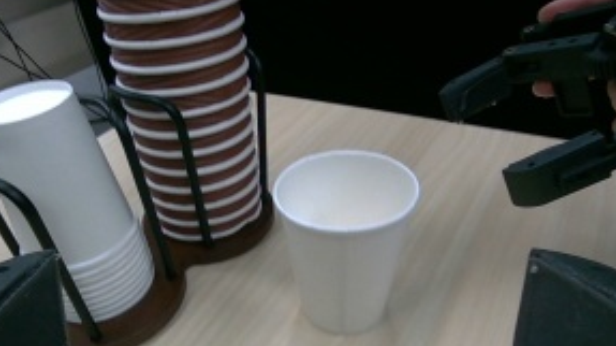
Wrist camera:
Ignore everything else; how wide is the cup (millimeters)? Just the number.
60
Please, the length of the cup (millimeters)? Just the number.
106
